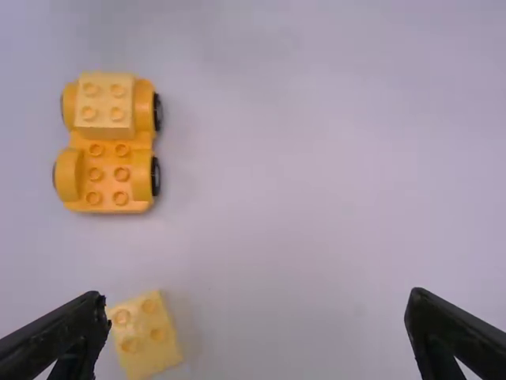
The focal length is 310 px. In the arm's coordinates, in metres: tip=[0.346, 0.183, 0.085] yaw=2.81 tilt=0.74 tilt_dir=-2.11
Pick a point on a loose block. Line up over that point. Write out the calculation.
Loose block: at (146, 333)
Going straight down, the gripper lands at: (223, 292)
Gap right in the picture ~ -0.045 m
Gap up in the picture ~ -0.022 m
Picture right, in the arm's axes = (cos(yaw), sin(yaw)) = (cos(2.81), sin(2.81)) = (-0.946, 0.326)
Picture up, in the arm's axes = (-sin(yaw), cos(yaw)) = (-0.326, -0.946)
Move = gap right * picture right + gap up * picture up = -0.045 * (-0.946, 0.326) + (-0.022) * (-0.326, -0.946) = (0.050, 0.006) m
Goal = tip + move = (0.346, 0.183) + (0.050, 0.006) = (0.396, 0.189) m
Length of the move = sqrt(0.050**2 + 0.006**2) = 0.050 m
Lined up to begin with (within 0.02 m)? 0.050 >= 0.02, so no
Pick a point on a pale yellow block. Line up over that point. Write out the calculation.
Pale yellow block: at (105, 107)
Going straight down, the gripper lands at: (223, 292)
Gap right in the picture ~ -0.077 m
Gap up in the picture ~ 0.110 m
Picture right, in the arm's axes = (cos(yaw), sin(yaw)) = (cos(2.81), sin(2.81)) = (-0.946, 0.326)
Picture up, in the arm's axes = (-sin(yaw), cos(yaw)) = (-0.326, -0.946)
Move = gap right * picture right + gap up * picture up = -0.077 * (-0.946, 0.326) + 0.110 * (-0.326, -0.946) = (0.037, -0.129) m
Goal = tip + move = (0.346, 0.183) + (0.037, -0.129) = (0.383, 0.054) m
Length of the move = sqrt(0.037**2 + (-0.129)**2) = 0.134 m
Lined up to begin with (within 0.02 m)? 0.134 >= 0.02, so no
